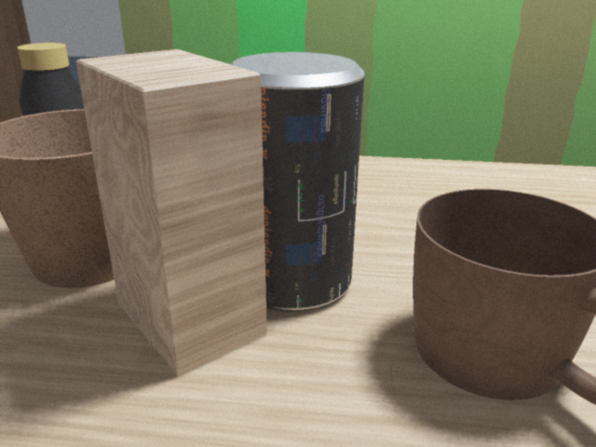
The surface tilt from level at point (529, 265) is 84 degrees.
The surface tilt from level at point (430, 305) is 85 degrees.
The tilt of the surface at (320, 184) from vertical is 0 degrees.
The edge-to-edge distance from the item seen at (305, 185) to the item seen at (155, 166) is 0.7 cm.
